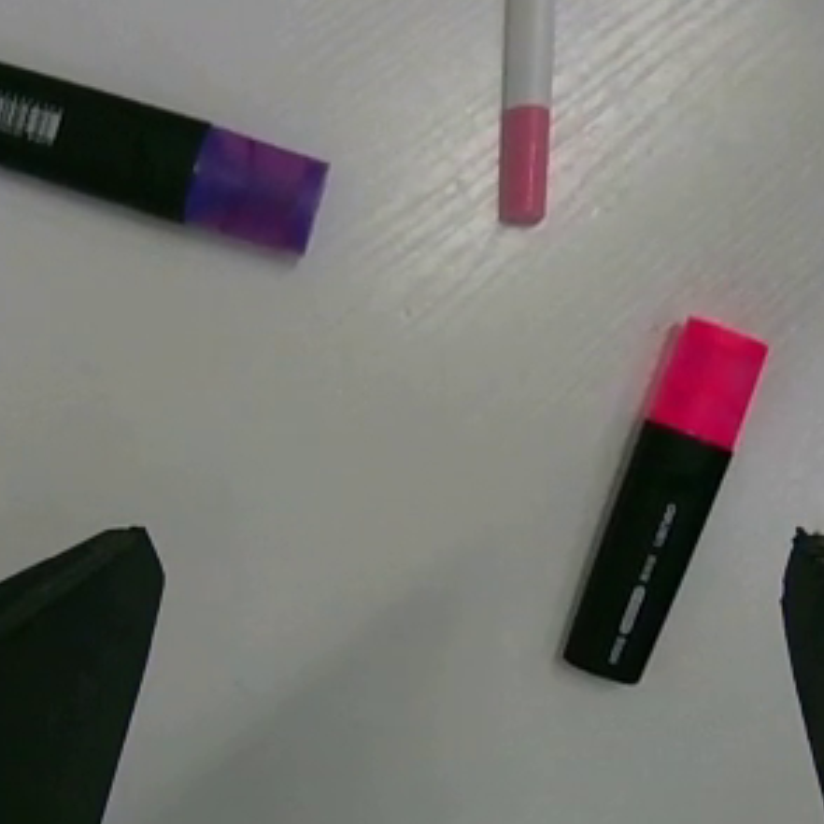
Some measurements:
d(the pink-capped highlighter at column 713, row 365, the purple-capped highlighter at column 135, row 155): 0.16 meters
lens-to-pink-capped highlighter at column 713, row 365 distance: 0.31 meters
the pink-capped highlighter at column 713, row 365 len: 0.10 meters
